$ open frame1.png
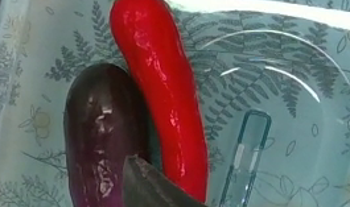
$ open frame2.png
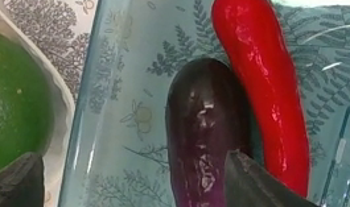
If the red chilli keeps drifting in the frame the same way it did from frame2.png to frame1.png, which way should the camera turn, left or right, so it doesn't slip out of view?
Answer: left
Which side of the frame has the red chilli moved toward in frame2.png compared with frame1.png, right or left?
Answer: right
